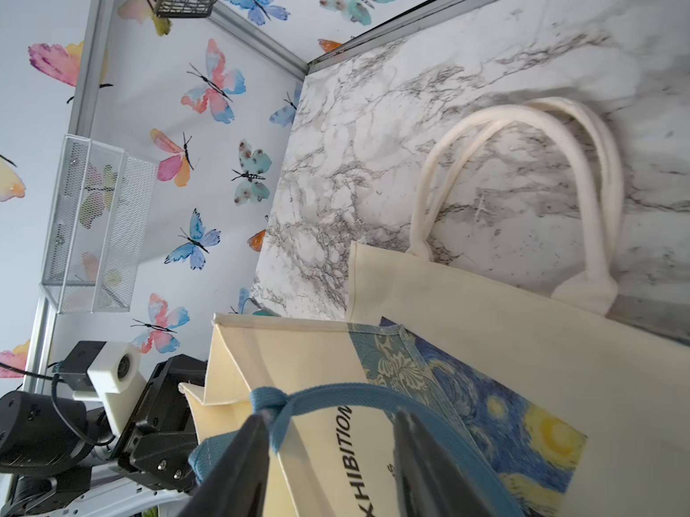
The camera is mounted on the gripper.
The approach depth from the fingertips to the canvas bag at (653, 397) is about 9cm.
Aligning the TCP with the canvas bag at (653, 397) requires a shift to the right.
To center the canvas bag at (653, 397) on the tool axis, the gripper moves 24cm to the right and 9cm down.
